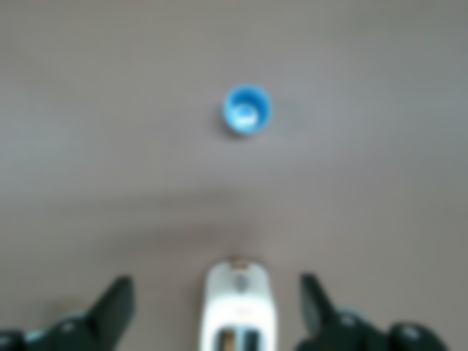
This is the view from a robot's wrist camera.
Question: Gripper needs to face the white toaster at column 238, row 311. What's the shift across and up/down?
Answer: 0.017m to the right; 0.206m down

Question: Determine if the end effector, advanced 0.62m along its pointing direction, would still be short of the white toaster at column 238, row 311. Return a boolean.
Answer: False

